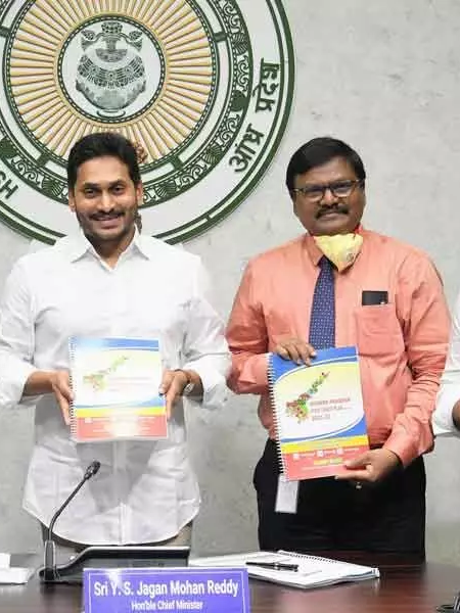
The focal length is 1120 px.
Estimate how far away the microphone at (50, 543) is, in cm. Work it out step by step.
Opposite edges: (92, 461), (50, 583)
Real size parallel to the image plane ≈ 26.8 cm
Size in the image = √((92 - 50)² + (583 - 461)²) = 129 px
Distance = focal length · real size / size in the image = 1120 · 26.8 / 129 = 232.7 cm
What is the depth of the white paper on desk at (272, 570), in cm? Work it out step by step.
Opposite edges: (189, 561), (379, 576)
Real size parallel to the image plane ≈ 39.7 cm
Size in the image = √((379 - 189)² + (576 - 561)²) = 191 px
Distance = focal length · real size / size in the image = 1120 · 39.7 / 191 = 232.8 cm
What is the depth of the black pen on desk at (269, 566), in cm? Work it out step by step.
Opposite edges: (246, 564), (299, 567)
Real size parallel to the image plane ≈ 11.0 cm
Size in the image = √((299 - 246)² + (567 - 564)²) = 53 px
Distance = focal length · real size / size in the image = 1120 · 11.0 / 53 = 232.5 cm
